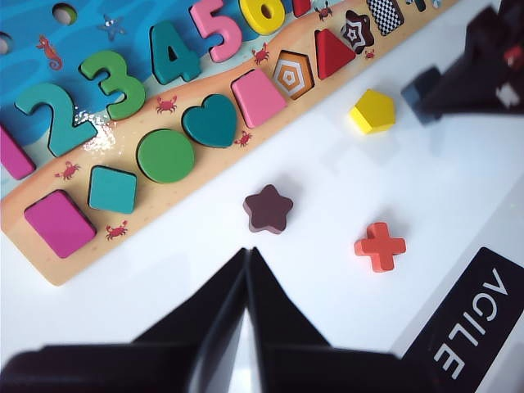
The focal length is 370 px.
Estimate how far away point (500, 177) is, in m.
0.32
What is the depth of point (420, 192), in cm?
29.7
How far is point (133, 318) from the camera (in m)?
0.23
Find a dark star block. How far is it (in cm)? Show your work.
Position in the image: (268, 209)
Edge pixels: (243, 206), (291, 210)
Size in pixels = sqrt((291 - 243)**2 + (210 - 206)**2) = 48 px
True size ~ 3.4 cm
Distance = focal length * true size / size in pixels = 370 * 3.4 / 48 = 26.2 cm
